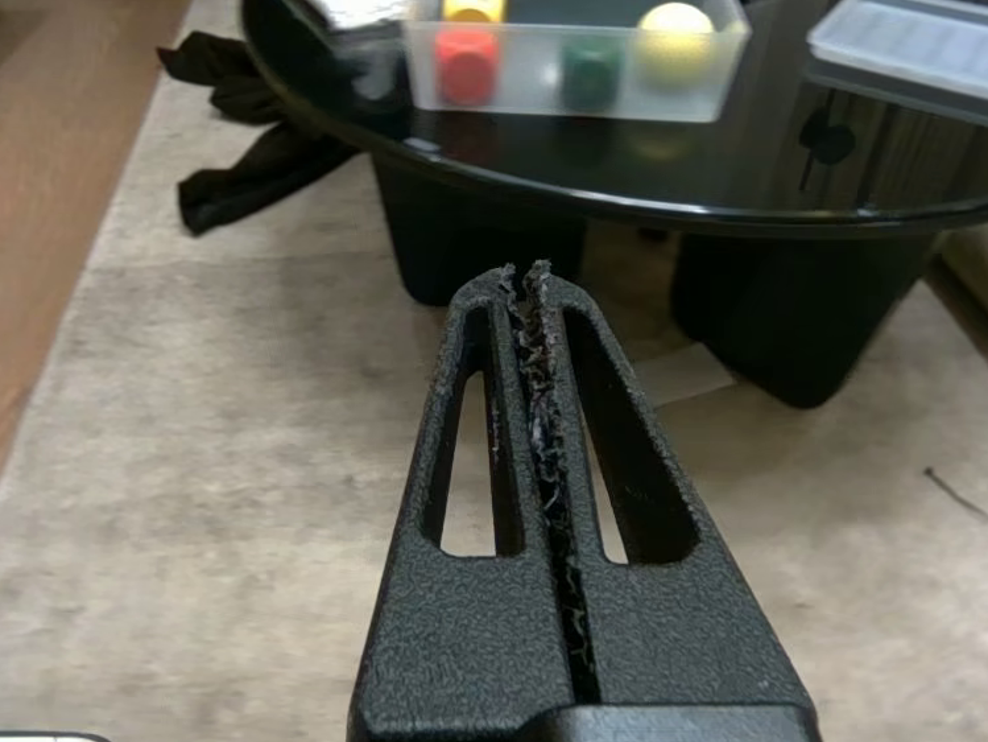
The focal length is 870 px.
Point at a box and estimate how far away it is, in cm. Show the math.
Position in the image: (578, 65)
Opposite edges: (404, 26), (745, 43)
Size in pixels = √((745 - 404)² + (43 - 26)²) = 341 px
Physical size ≈ 25.2 cm
Distance = focal length · physical size / size in pixels = 870 · 25.2 / 341 = 64.3 cm
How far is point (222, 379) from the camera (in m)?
1.058
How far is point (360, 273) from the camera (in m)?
1.211
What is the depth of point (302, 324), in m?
1.131
